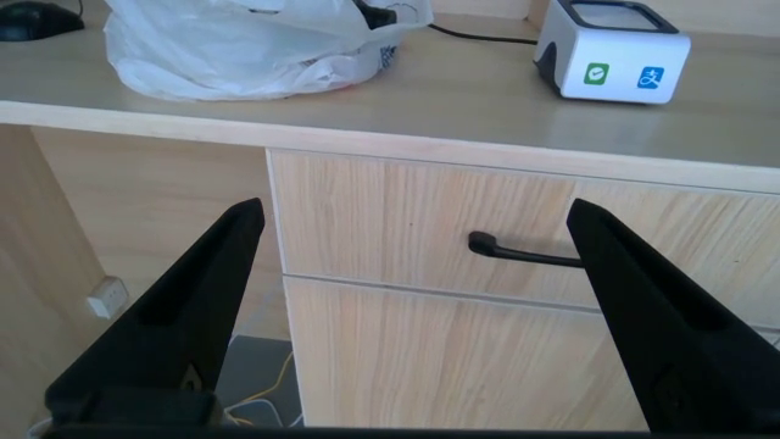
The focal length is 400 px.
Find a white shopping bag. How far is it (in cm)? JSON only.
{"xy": [244, 48], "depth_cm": 27.9}
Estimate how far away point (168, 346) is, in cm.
7.6
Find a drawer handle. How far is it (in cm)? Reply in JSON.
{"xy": [524, 253], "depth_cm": 32.2}
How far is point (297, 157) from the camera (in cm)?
30.0
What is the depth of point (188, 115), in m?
0.293
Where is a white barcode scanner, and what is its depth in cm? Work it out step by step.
Pixel: (613, 64)
Endpoints: (537, 45), (689, 56)
Size in pixels = sqrt((689 - 537)^2 + (56 - 45)^2) = 152 px
Actual size: about 12.9 cm
Distance = focal length * actual size / size in pixels = 400 * 12.9 / 152 = 33.9 cm
